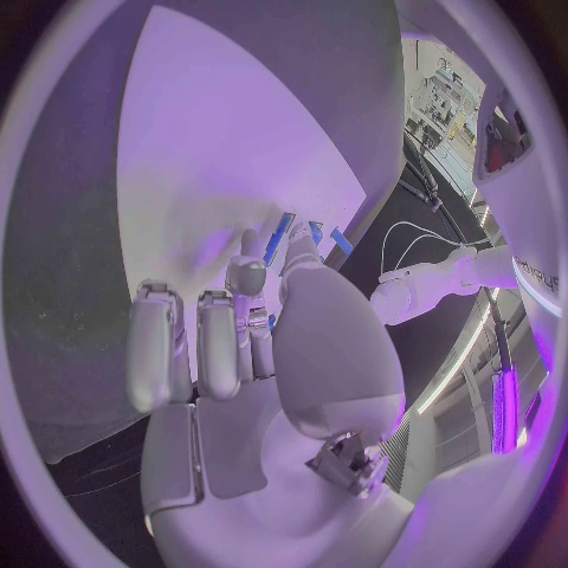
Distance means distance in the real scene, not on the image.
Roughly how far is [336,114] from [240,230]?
0.121 m

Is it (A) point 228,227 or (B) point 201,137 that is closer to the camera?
(B) point 201,137

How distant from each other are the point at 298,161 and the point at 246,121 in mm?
59

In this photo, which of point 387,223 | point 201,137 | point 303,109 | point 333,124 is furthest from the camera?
point 387,223

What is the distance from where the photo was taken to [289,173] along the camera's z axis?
0.121 meters

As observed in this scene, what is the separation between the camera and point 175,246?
0.300ft

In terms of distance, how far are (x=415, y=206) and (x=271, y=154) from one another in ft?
2.536

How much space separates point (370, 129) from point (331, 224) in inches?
5.33

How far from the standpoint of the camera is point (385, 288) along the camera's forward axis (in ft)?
1.178

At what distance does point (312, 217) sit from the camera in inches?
7.62

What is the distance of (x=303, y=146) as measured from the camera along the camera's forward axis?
11.0 cm

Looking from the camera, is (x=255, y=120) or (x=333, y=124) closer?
(x=255, y=120)

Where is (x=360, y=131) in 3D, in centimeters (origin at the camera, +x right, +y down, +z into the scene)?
(9.9, -14.6, 14.5)

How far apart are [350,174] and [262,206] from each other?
15.4 cm

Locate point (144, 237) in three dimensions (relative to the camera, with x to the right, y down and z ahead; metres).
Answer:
(-0.076, -0.021, 0.071)

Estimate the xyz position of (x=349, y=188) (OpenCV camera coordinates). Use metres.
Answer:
(0.111, -0.118, 0.218)

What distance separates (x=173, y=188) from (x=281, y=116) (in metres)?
0.074

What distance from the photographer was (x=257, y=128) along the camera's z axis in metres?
0.078

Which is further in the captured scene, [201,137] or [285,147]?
[285,147]

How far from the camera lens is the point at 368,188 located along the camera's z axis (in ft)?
0.944

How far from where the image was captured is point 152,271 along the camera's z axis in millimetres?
87

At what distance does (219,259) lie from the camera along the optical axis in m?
0.130

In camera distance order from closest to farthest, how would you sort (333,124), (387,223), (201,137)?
(201,137), (333,124), (387,223)
